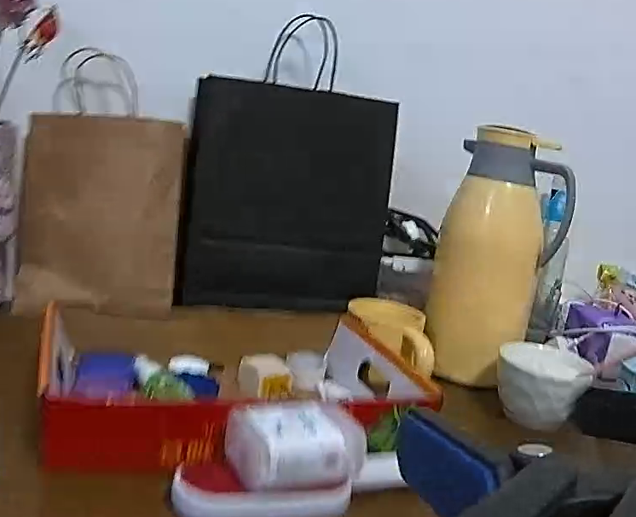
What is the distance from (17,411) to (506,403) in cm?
50.2

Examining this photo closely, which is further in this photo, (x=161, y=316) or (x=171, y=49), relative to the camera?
(x=171, y=49)

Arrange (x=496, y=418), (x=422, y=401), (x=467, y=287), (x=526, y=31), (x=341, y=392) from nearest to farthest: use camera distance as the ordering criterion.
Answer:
(x=422, y=401) < (x=341, y=392) < (x=496, y=418) < (x=467, y=287) < (x=526, y=31)

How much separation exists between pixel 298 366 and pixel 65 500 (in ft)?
1.07

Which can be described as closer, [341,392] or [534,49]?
[341,392]

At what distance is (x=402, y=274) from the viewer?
0.84 metres

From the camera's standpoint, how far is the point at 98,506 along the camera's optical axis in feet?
1.30

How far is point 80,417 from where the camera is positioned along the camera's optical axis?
41.0 centimetres

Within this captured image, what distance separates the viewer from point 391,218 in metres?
0.87

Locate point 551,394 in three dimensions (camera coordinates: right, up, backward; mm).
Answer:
(250, -140, -630)

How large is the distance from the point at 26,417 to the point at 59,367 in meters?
0.05

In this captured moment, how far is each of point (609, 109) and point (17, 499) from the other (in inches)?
41.76

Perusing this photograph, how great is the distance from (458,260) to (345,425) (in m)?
0.37

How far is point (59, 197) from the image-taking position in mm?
751

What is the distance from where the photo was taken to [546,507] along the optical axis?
8.4 cm

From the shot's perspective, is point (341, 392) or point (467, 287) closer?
point (341, 392)

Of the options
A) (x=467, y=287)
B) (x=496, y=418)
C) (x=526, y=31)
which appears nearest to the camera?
(x=496, y=418)

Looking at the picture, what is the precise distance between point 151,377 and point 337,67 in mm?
524

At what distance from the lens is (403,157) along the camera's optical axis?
3.048 feet

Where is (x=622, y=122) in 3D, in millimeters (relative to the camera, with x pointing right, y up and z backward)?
(559, 237, -1039)

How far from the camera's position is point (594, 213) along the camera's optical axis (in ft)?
3.48

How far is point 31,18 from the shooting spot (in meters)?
0.73

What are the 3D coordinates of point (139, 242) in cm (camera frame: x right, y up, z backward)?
(-22.0, 2.0, -76.8)
